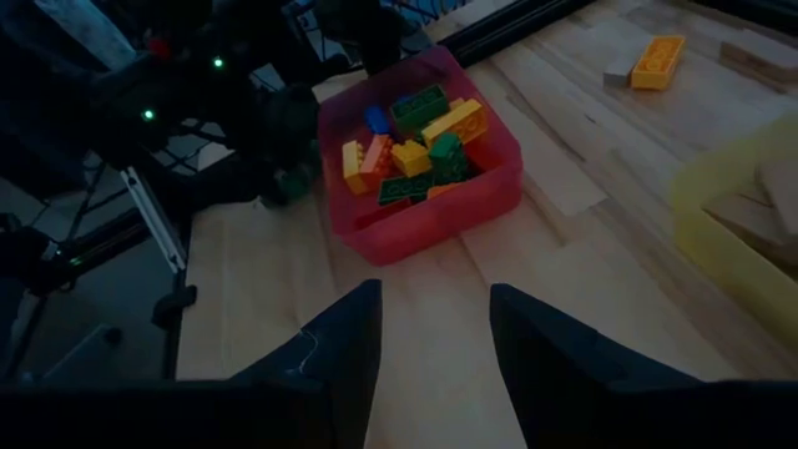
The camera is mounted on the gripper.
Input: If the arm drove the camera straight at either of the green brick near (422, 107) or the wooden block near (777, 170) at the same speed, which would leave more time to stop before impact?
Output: The green brick.
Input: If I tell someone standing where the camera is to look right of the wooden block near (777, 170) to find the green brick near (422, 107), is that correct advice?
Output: No.
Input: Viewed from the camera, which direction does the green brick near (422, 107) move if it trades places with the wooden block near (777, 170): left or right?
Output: Right.
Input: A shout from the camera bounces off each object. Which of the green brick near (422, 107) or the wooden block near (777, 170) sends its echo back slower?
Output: The green brick.
